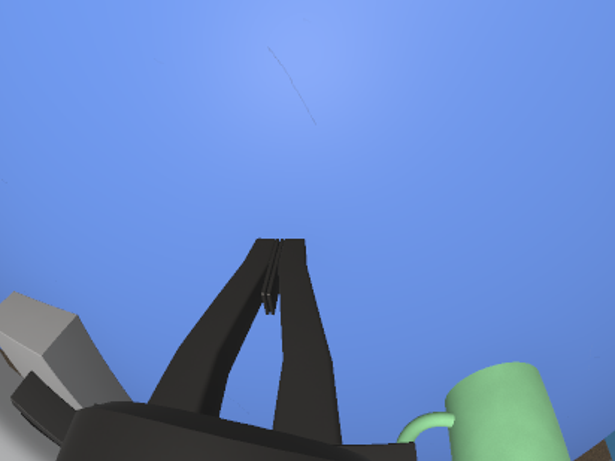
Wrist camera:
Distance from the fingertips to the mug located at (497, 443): 14.9 centimeters.
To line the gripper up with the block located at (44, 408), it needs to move 23.0 centimeters left.
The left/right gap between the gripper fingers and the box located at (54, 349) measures 19.0 centimeters left.
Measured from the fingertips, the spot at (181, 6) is 11.4 centimeters away.
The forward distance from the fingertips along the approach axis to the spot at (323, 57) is 0.8 centimeters.
